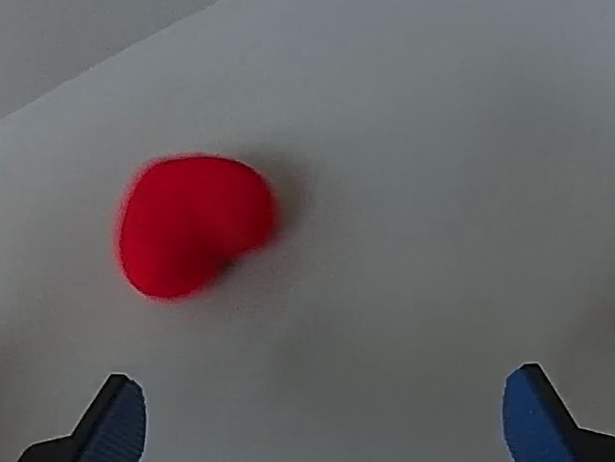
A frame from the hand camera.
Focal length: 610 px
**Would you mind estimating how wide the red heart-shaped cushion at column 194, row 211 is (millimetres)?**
roughly 48 millimetres

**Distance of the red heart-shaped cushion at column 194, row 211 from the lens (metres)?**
roughly 0.166 metres

